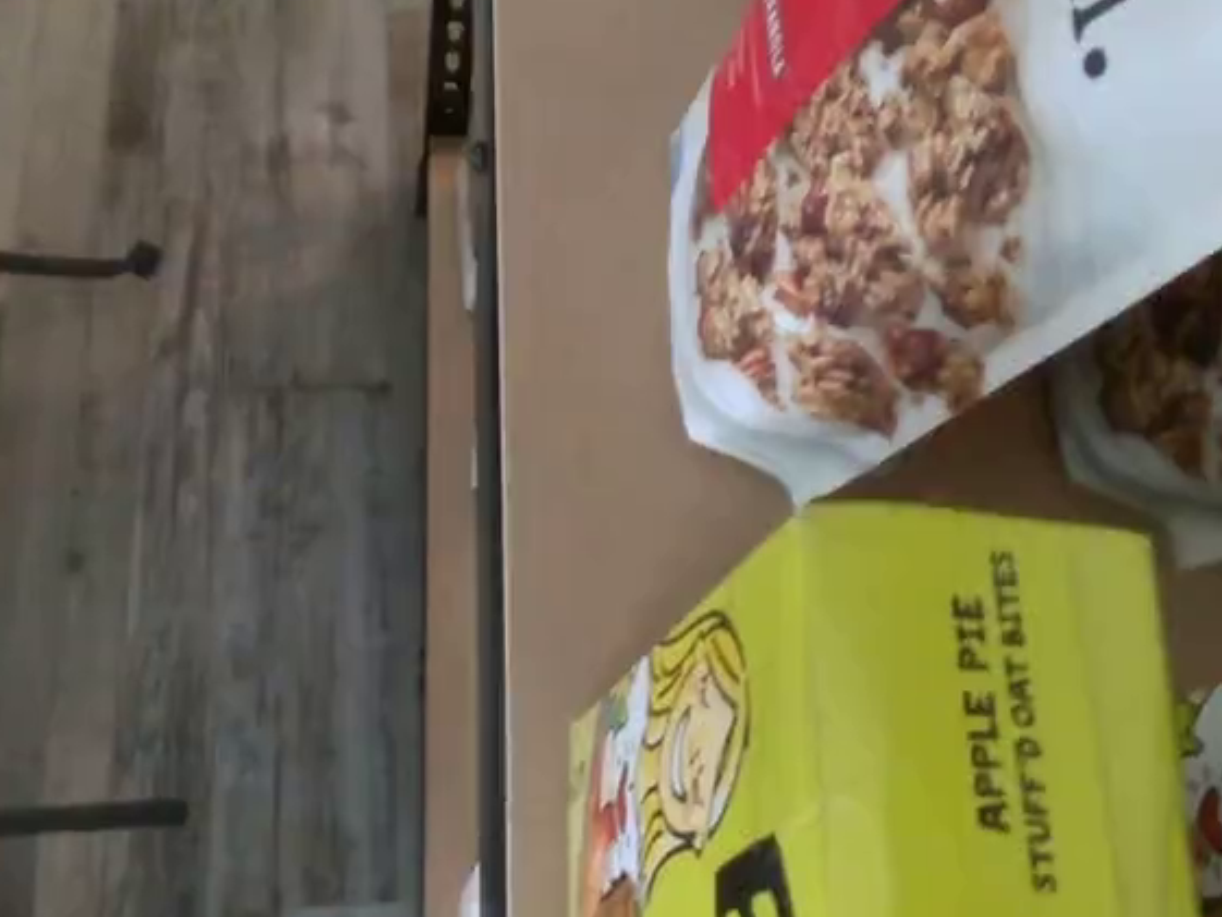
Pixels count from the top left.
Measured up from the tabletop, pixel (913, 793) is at 15.3 cm.
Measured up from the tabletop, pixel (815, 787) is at 15.2 cm.
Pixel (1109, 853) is 15.3 cm above the tabletop.
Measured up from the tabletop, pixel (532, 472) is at 0.0 cm.
